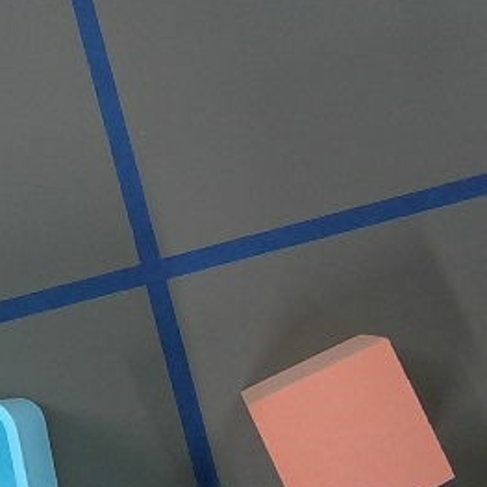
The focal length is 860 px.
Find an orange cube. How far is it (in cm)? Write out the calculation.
Position in the image: (343, 423)
Edge pixels: (277, 469), (417, 402)
Size in the image = sqrt((417 - 277)^2 + (469 - 402)^2) = 155 px
True size ≈ 6.2 cm
Distance = focal length * true size / size in the image = 860 * 6.2 / 155 = 34.4 cm
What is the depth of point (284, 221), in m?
0.409
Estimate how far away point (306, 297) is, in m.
0.405
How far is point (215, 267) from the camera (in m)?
0.407
